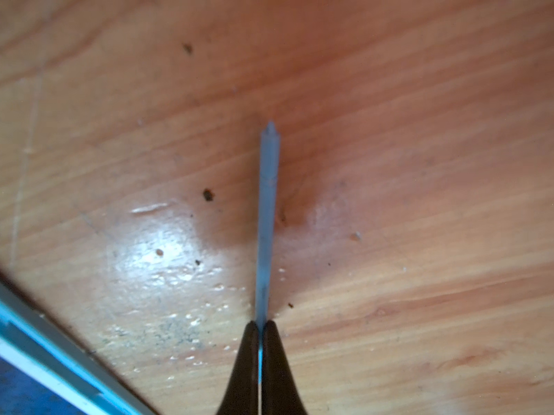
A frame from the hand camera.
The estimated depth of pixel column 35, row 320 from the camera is 8.3 centimeters.
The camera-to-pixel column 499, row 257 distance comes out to 9.3 centimeters.
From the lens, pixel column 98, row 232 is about 7.0 centimeters away.
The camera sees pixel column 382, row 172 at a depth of 7.1 centimeters.
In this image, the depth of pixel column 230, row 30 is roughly 5.0 centimeters.
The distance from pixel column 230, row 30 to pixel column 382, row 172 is 5.3 centimeters.
